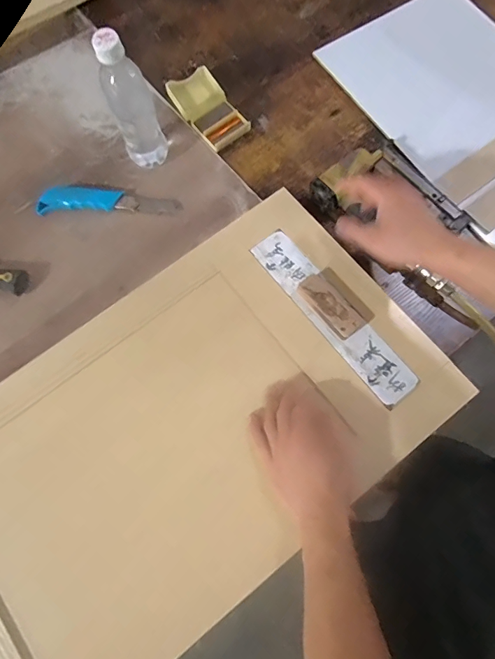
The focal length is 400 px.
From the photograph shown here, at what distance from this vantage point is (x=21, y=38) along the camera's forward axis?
677 millimetres

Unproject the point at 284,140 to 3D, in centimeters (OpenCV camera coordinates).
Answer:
(6.0, -30.5, 65.0)

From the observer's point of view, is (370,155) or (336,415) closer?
(336,415)

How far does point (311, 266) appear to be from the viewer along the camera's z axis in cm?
56.9

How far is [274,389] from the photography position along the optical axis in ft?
1.694

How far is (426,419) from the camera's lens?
0.501m

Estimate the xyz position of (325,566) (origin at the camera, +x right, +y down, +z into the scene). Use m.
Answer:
(0.073, 0.223, 0.378)

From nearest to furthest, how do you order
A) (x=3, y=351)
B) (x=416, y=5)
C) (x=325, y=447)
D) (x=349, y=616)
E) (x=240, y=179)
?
(x=349, y=616) → (x=325, y=447) → (x=3, y=351) → (x=240, y=179) → (x=416, y=5)

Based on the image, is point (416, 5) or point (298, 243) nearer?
point (298, 243)

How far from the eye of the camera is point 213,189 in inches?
24.72

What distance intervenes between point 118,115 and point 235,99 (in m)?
0.217

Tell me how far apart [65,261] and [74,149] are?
0.186 metres

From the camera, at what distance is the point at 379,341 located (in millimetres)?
532

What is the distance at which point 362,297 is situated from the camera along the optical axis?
551 mm

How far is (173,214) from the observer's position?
609 mm

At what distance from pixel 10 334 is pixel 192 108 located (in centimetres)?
45.4

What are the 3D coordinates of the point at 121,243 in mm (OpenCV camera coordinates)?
(-190, -129, 606)

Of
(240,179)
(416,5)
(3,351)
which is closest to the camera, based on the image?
(3,351)

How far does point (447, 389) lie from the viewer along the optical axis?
51.0 centimetres

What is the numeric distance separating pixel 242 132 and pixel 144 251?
9.77 inches

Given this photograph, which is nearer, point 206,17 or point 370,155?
point 370,155

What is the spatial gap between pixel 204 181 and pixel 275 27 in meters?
0.327

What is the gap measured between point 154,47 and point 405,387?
70.2 cm
